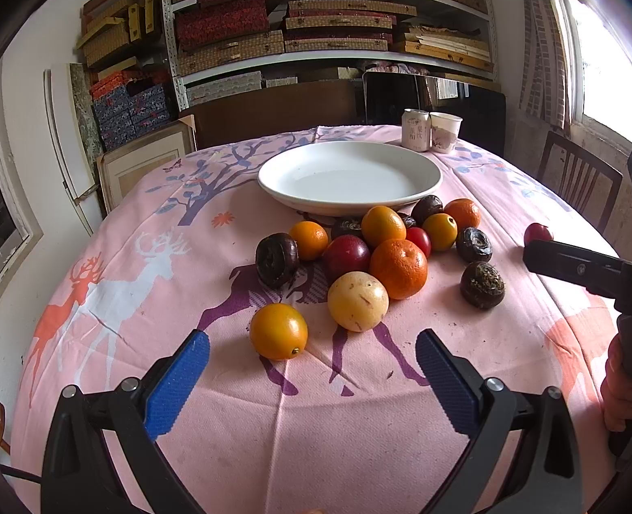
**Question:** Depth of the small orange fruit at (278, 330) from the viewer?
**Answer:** About 142 millimeters.

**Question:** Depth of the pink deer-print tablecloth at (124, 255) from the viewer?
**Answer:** About 259 millimeters.

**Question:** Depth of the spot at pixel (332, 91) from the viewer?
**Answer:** About 1036 millimeters.

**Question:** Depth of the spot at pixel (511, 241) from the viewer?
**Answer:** About 227 millimeters.

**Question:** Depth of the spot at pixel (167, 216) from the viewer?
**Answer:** About 334 millimeters.

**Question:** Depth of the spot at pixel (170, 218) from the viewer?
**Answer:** About 327 millimeters.

